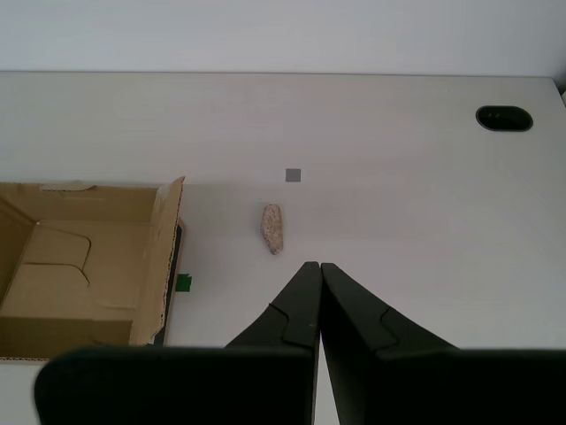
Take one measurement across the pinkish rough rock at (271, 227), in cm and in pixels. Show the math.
Actual size: about 7.0 cm
Endpoints: (271, 204), (271, 252)
Size in pixels = 252 - 204 = 48 px
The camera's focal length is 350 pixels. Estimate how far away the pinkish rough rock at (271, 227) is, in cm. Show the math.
Distance = focal length * actual size / size in pixels = 350 * 7.0 / 48 = 51.0 cm
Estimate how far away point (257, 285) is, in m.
0.476
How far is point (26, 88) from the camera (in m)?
0.649
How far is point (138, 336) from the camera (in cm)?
33.3
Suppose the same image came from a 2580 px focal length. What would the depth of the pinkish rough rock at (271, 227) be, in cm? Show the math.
Distance = focal length * actual size / size in pixels = 2580 * 7.0 / 48 = 376.2 cm
